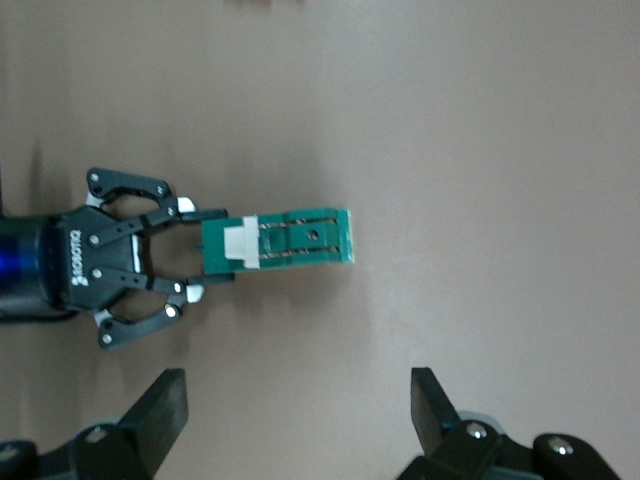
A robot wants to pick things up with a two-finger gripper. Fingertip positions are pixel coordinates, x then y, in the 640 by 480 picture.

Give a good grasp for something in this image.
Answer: [[290, 200], [295, 279]]

